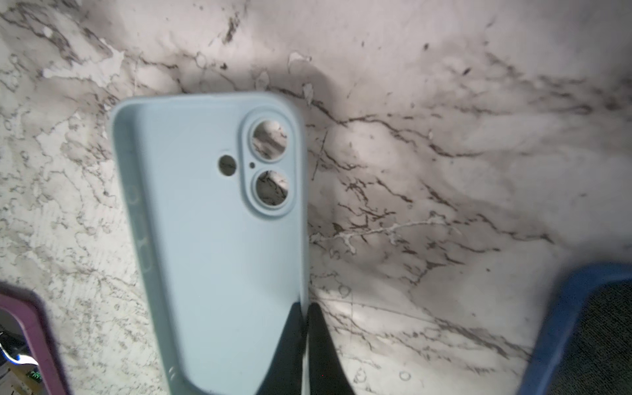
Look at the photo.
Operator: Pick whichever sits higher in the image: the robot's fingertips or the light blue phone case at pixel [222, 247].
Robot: The light blue phone case at pixel [222, 247].
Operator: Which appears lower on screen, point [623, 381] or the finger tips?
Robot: Point [623, 381].
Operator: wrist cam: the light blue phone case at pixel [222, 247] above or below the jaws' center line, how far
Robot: 1.3 centimeters up.
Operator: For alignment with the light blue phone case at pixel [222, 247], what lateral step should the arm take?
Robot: 4.1 centimeters to the left.
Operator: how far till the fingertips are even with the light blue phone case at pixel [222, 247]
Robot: Around 2.6 centimeters.
